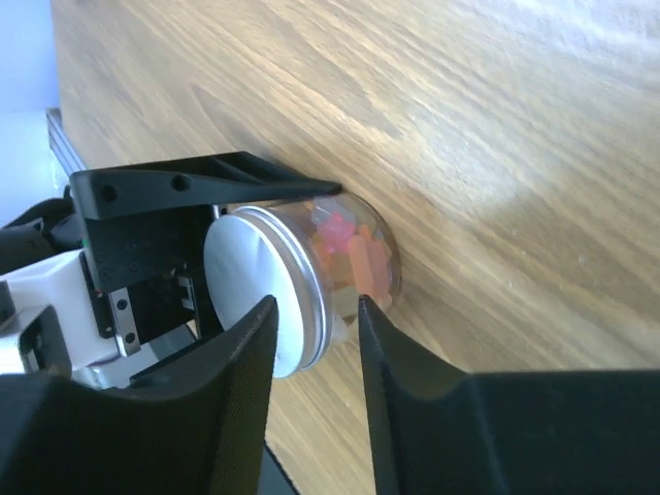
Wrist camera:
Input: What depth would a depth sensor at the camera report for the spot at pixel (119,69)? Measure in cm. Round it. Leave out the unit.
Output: 40
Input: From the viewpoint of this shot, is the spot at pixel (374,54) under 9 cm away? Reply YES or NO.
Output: NO
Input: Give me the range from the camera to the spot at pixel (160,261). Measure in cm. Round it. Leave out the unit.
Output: 22
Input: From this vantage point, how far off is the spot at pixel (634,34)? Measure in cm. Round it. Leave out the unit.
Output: 12
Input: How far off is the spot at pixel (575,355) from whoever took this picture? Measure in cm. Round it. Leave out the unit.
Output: 16
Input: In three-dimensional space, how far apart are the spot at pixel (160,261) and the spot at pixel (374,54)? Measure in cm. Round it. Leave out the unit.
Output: 15
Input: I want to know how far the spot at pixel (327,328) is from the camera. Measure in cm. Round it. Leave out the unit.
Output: 17
